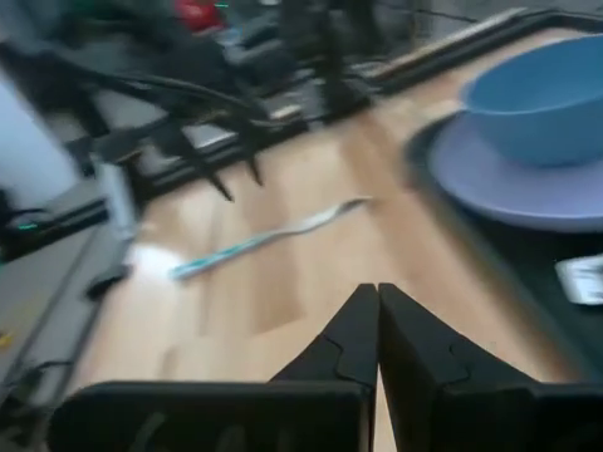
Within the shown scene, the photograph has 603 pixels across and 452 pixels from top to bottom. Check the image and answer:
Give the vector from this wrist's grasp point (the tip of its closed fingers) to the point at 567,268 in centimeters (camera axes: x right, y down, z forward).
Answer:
(16.0, 1.0, 15.2)

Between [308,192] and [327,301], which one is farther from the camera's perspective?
[308,192]

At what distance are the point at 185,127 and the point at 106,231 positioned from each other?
0.378 metres

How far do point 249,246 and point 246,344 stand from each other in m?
0.139

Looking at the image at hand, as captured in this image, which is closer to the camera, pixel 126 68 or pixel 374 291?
pixel 374 291

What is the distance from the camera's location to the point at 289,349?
0.318m

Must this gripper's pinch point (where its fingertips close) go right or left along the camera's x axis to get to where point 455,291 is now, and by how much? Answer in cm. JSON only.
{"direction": "right", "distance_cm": 9.4}

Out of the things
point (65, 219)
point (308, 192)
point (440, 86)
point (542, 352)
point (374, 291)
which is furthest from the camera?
point (65, 219)

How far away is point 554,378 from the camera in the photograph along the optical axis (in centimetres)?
21.7

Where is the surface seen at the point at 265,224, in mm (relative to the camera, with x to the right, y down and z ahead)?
(-41, -2, 487)

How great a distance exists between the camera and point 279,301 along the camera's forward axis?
36.8 cm

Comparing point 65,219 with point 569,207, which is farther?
point 65,219

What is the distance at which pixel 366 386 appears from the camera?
0.056 metres

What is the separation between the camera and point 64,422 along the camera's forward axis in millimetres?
38

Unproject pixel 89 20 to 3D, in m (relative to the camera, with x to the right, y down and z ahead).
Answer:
(-0.151, -0.147, 0.304)

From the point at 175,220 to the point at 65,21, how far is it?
13.40 inches

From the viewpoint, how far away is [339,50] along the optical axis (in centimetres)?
62.0

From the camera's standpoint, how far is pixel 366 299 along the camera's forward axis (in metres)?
0.092

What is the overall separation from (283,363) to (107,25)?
287 mm

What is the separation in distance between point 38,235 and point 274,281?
53.6 cm

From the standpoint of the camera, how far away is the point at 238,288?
0.410 m

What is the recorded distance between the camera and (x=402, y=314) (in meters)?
0.083

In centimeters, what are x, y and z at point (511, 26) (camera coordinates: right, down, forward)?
(35.0, -33.1, 64.6)

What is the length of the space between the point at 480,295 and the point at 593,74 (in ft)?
0.802

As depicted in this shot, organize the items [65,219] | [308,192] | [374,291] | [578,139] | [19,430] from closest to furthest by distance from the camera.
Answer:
[374,291], [578,139], [19,430], [308,192], [65,219]

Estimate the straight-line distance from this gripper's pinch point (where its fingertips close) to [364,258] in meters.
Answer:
0.262

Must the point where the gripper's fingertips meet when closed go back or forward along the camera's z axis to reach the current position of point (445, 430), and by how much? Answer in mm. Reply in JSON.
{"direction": "back", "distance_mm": 52}
